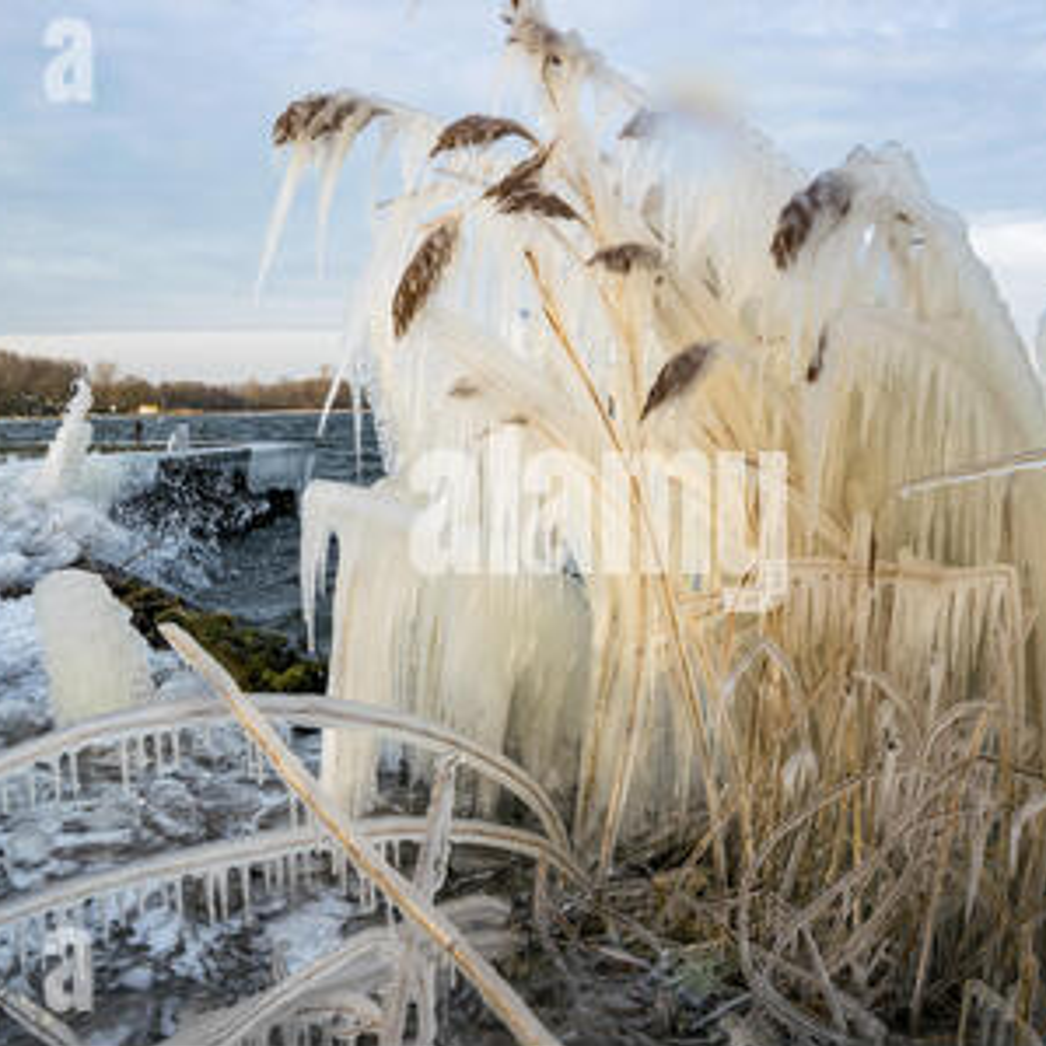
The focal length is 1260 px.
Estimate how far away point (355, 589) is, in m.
2.59
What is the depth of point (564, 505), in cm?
246.9
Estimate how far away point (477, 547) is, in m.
2.60
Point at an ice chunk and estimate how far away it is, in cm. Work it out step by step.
Location: (89, 648)
Endpoints: (61, 571), (113, 708)
Apparent span = √((113 − 61)² + (708 − 571)²) = 147 px
Actual span ≈ 37.0 cm
Distance = focal length × actual span / apparent span = 1260 × 37.0 / 147 = 317.1 cm
